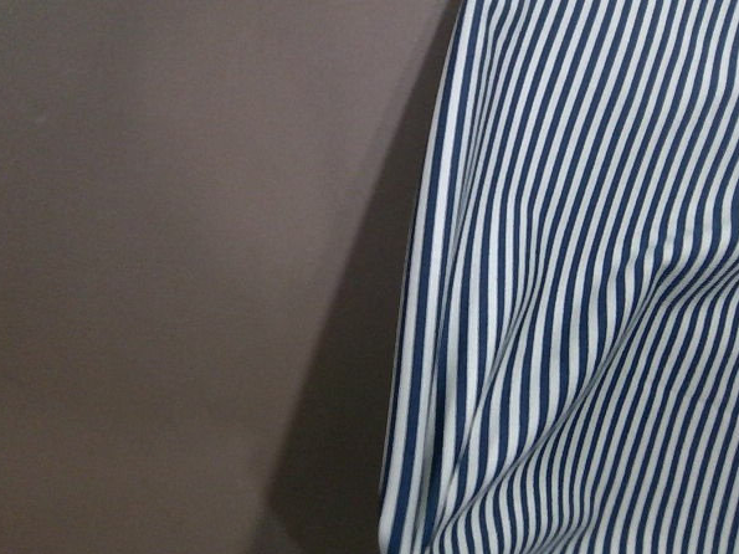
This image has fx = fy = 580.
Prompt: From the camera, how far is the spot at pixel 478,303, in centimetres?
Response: about 19.0 cm

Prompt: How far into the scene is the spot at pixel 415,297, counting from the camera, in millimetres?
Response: about 179 mm

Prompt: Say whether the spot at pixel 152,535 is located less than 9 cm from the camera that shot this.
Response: no

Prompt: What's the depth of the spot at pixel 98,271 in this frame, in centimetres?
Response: about 20.9 cm

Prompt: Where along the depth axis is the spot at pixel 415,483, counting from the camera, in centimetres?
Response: about 16.7 cm

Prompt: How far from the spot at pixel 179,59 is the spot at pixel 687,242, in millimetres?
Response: about 201 mm

